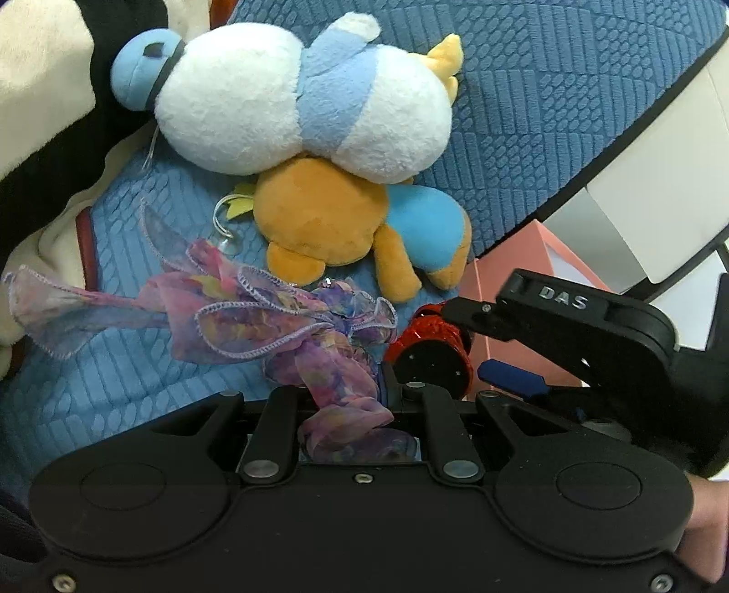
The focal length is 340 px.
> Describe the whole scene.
Plush toys in white, blue and orange lie on a textured blue fabric surface, with a sheer pink and purple cloth in front of them. A black gripper fills the bottom of the view, and a black device marked "DAS" is on the right. A pink box-like object and a shiny red and black item are also visible near the device.
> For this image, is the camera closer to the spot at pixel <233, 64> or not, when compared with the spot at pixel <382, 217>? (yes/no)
yes
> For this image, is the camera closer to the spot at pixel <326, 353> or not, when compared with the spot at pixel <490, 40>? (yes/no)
yes
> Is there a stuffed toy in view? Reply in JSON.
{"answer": true}
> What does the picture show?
A black gripper is at a sheer, multicoloured cloth on a blue textured surface, with plush toys behind it.
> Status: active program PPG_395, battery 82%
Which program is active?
The active program is PPG_395.
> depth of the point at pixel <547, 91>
about 234 millimeters
